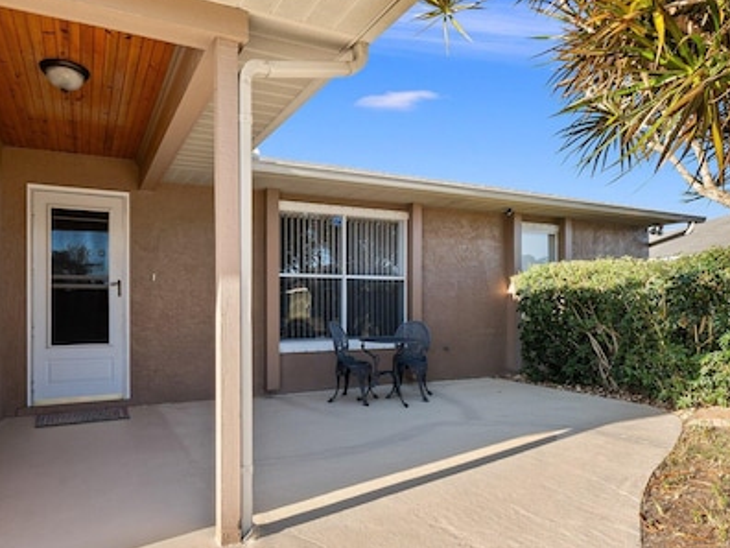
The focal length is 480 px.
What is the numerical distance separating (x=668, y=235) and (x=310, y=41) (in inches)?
390

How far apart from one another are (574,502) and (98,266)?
492cm

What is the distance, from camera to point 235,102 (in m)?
2.45

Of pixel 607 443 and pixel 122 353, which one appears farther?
pixel 122 353

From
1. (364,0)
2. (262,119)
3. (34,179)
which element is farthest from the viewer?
(34,179)

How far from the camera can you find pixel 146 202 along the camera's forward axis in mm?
5244

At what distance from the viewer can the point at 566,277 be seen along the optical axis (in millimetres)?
7178

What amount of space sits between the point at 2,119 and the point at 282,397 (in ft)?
13.5

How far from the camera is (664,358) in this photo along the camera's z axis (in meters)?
5.96

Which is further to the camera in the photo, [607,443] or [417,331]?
[417,331]

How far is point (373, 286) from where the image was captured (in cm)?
715

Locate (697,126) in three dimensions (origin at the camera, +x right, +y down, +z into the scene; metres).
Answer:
(2.02, -0.89, 3.32)

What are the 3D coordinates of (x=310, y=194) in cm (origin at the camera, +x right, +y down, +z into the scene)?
(-77, -103, 644)

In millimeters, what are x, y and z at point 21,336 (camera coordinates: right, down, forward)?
(-3574, 654, 4531)

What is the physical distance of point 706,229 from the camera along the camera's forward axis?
24157 mm

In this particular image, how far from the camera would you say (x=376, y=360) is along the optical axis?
654 cm

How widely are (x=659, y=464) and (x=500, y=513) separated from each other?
172 cm

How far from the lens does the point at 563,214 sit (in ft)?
28.4

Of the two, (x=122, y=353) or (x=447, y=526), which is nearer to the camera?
(x=447, y=526)

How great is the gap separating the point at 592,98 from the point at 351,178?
295 cm

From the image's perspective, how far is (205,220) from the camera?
5.59m

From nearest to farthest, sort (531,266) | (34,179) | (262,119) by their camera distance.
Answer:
(262,119)
(34,179)
(531,266)

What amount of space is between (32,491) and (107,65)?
2.81m
